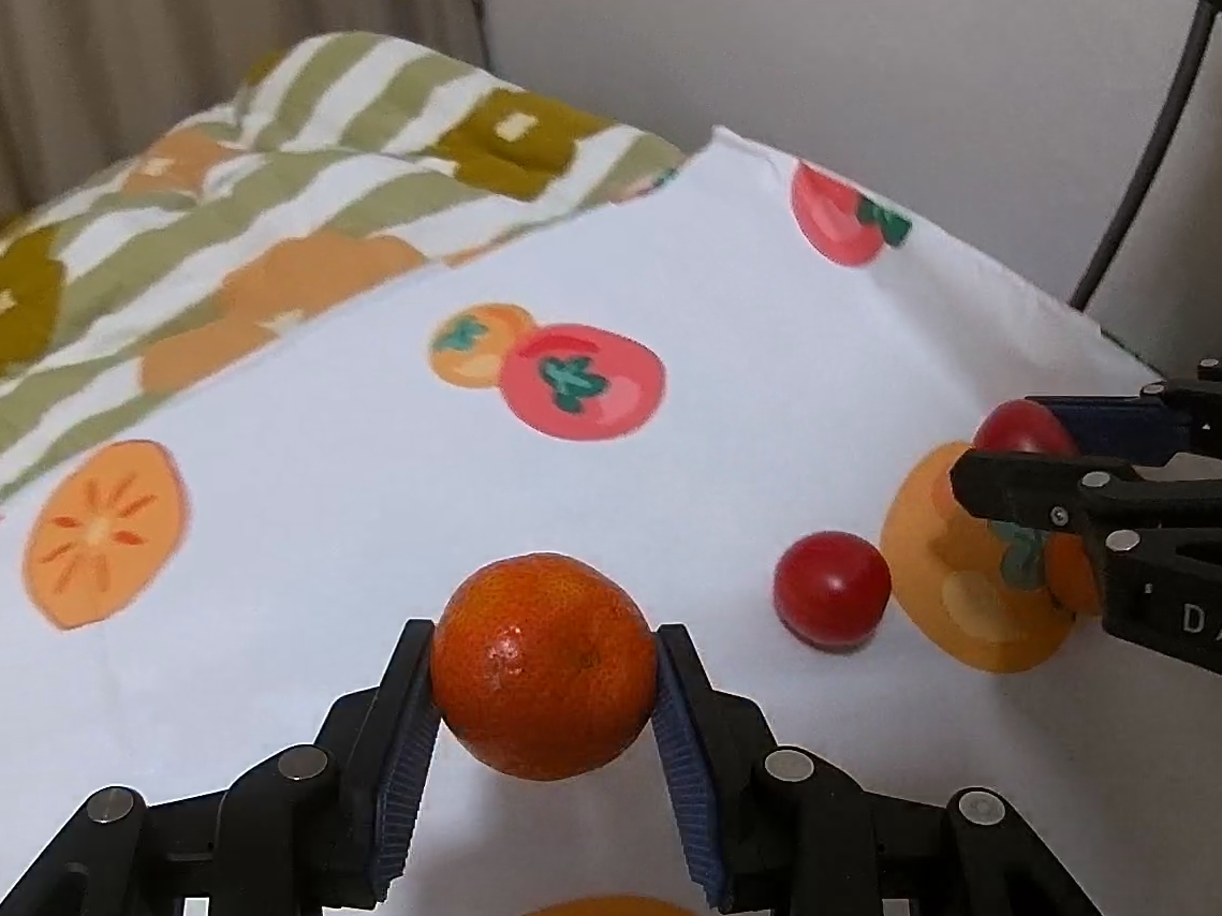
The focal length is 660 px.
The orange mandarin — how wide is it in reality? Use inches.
I'd estimate 1.4 inches.
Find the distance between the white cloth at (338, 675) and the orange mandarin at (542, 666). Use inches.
I'd say 4.2 inches.
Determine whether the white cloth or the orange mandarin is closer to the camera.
That's the orange mandarin.
